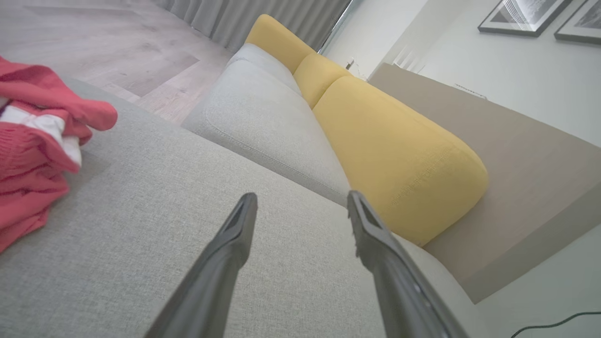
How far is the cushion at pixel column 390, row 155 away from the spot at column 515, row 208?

41.4 cm

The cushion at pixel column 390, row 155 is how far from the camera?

79.7 cm

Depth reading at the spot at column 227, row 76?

96.3 cm

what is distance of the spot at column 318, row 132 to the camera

103.0 cm

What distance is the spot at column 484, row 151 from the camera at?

84.3 cm

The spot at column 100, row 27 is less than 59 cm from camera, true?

no

